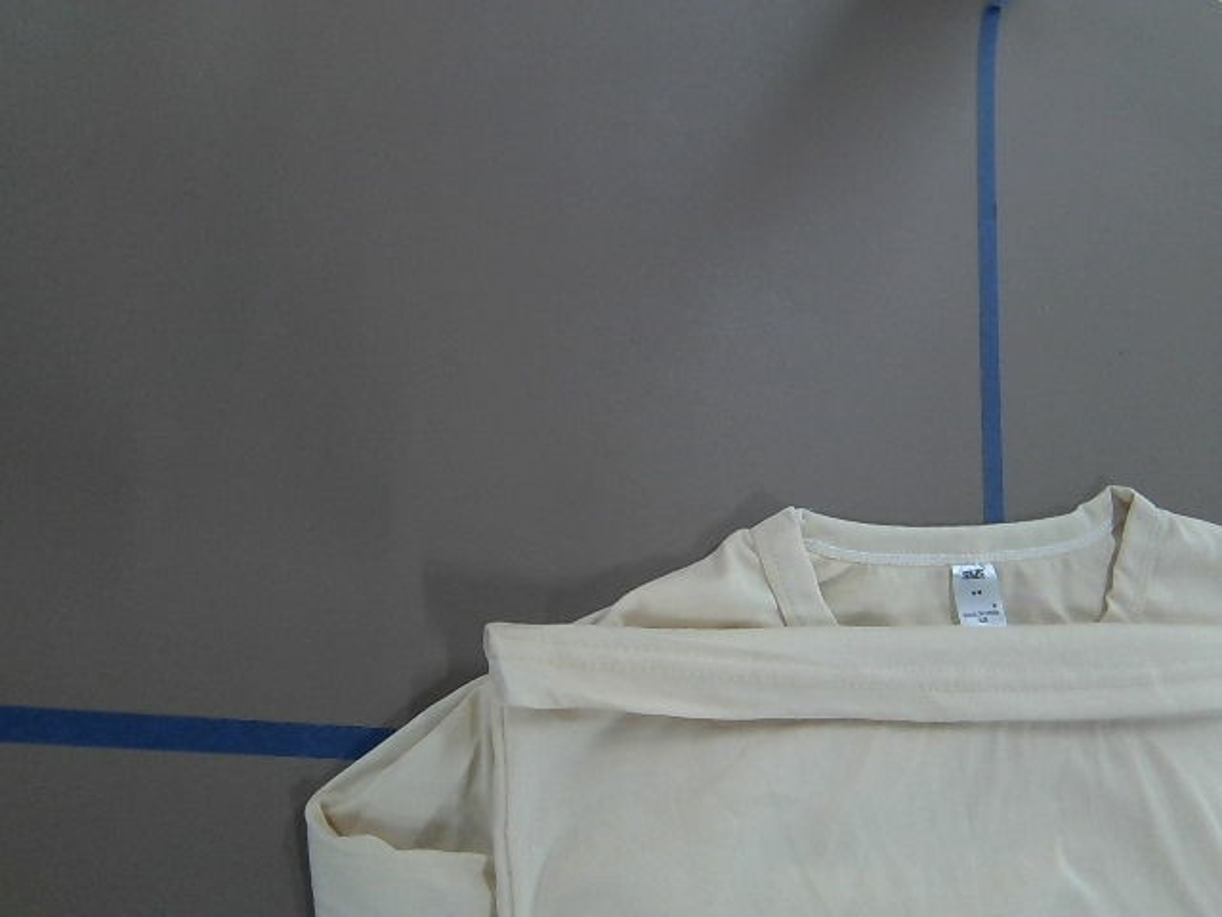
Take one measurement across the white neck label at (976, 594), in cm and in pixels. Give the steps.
Real size ~ 2.4 cm
Opposite edges: (972, 564), (982, 625)
Apparent size = sqrt((982 - 972)**2 + (625 - 564)**2) = 62 px
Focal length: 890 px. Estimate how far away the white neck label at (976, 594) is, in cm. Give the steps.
Depth = focal length * real size / apparent size = 890 * 2.4 / 62 = 34.5 cm
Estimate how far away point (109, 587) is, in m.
0.263
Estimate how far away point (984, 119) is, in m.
0.406
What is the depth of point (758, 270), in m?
0.354
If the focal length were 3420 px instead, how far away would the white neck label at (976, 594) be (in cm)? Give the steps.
Depth = focal length * real size / apparent size = 3420 * 2.4 / 62 = 132.4 cm
